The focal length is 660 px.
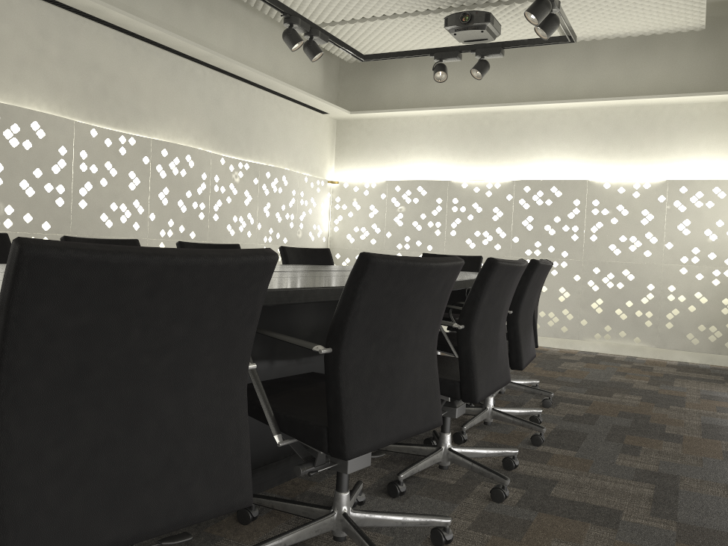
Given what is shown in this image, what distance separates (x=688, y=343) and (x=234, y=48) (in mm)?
4133

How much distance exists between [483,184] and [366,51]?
5.09ft

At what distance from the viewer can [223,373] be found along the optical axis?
1.10 meters

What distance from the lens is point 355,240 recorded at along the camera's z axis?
6.30 m

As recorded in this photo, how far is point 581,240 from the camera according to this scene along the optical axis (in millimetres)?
5394

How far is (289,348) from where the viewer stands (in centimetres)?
211

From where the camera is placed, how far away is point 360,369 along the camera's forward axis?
146cm

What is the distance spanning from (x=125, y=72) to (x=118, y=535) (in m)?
3.76

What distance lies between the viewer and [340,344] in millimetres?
1415

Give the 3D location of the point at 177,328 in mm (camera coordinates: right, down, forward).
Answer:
(-277, 82, 984)

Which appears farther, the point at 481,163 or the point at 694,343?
the point at 481,163

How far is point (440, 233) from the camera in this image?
5.94 m

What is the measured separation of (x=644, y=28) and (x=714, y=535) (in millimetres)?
4078

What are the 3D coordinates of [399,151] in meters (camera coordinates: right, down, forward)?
(0.34, -1.14, 6.26)

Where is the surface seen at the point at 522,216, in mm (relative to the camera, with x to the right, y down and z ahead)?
(1341, -481, 5603)

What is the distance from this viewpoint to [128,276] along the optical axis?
2.93 ft

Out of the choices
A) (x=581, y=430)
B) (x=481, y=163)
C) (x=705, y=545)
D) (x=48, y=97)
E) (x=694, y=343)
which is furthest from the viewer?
(x=481, y=163)

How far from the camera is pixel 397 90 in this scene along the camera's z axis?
247 inches

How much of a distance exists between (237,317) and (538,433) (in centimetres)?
194

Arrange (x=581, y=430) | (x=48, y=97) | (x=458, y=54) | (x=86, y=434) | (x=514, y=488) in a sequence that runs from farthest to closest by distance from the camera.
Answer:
(x=458, y=54) → (x=48, y=97) → (x=581, y=430) → (x=514, y=488) → (x=86, y=434)

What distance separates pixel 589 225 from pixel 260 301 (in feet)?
15.5

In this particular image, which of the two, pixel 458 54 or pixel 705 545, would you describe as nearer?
pixel 705 545

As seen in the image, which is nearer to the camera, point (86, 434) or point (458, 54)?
point (86, 434)
